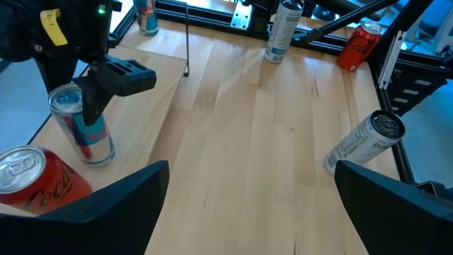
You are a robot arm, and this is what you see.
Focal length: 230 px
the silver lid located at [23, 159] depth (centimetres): 24.1
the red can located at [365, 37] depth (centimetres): 57.3
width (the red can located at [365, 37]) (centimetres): 6.3
